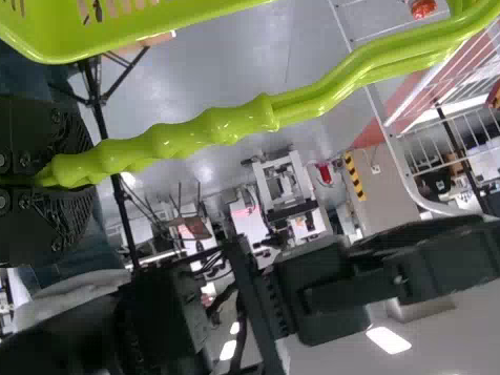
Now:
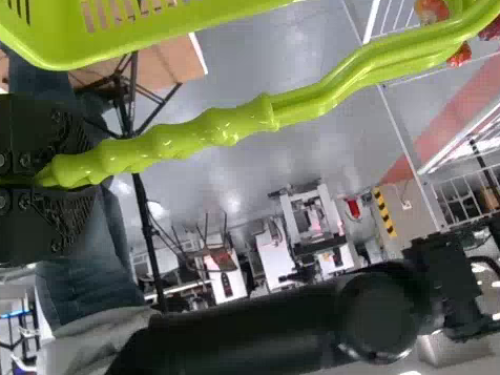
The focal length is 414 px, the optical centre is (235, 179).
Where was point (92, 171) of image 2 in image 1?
moved
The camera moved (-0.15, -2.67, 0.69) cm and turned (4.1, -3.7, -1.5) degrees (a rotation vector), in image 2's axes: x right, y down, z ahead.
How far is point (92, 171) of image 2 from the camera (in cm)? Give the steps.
In image 1: it moved, so can't triangulate
Depth by eye ≈ 18.0 cm
